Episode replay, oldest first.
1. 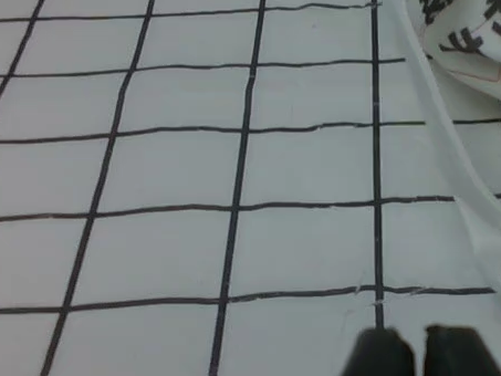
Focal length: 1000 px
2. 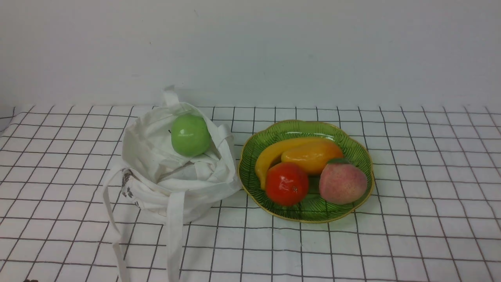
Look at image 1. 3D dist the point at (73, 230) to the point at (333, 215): 3.2 inches
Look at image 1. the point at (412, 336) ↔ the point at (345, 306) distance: 0.9 inches
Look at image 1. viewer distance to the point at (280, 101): 14.3 inches
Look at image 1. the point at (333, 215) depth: 12.6 inches
